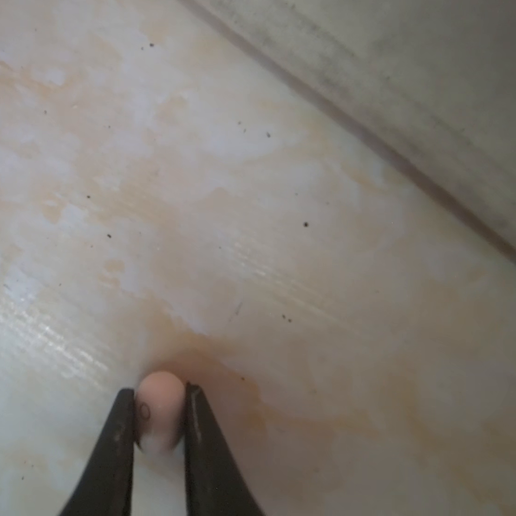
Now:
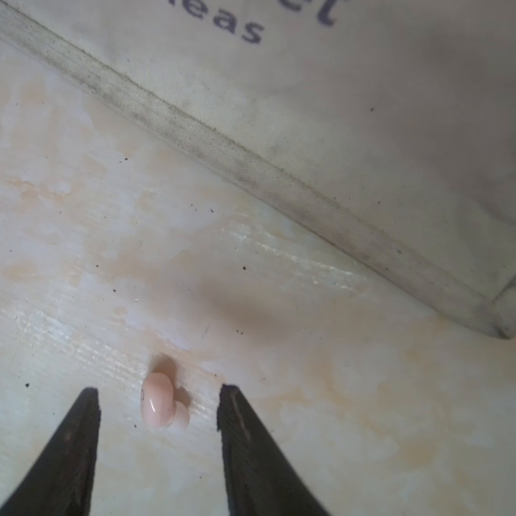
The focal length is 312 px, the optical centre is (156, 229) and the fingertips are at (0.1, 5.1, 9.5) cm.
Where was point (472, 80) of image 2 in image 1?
out of view
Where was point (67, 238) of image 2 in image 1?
[50, 150]
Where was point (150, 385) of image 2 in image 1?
[149, 382]
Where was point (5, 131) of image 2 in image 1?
out of view
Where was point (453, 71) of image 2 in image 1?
out of view
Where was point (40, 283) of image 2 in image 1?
[2, 212]
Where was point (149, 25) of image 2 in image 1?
out of view
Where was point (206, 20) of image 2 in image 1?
out of view
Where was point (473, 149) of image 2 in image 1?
out of view
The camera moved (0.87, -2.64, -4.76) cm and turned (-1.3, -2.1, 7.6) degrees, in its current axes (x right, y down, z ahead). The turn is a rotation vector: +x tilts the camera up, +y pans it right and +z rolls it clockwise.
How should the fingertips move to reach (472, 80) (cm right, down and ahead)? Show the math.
In image 1: out of view, so can't triangulate
Estimated depth: about 8.6 cm
Right of the camera: about 8.7 cm
Down from the camera: about -3.8 cm
Offset = (right, down, depth) - fingertips = (8.7, -3.8, 8.6) - (0.1, 5.1, 9.5) = (8.6, -8.9, -0.9) cm
Between the fingers? no
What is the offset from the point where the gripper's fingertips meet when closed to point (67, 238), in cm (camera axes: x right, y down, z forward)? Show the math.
In image 1: (50, 150)
Lens distortion: small
Corrected for the turn = (50, 150) rotated by (1.3, 2.1, -7.6) degrees = (52, 157)
Shift in y = 157 - 238 = -81 px
Pixels from centre = 157 - 229 = -72 px
Depth = (focal length * move down - pixels from centre * move ahead) / shift = (312 * (-2.64) - (-72) * (-4.76)) / (-81) = (-823.68 - 342.72) / (-81) = -1166.4 / (-81) = 14.4 cm
Right of the camera = (x - centre x) * depth / focal length = (67 - 156) * 14.4 / 312 = -4.1 cm
Down from the camera = (y - centre y) * depth / focal length = (238 - 229) * 14.4 / 312 = 0.4 cm
Offset = (right, down, depth) - fingertips = (-4.1, 0.4, 14.4) - (0.1, 5.1, 9.5) = (-4.2, -4.7, 4.9) cm
Between the fingers? no
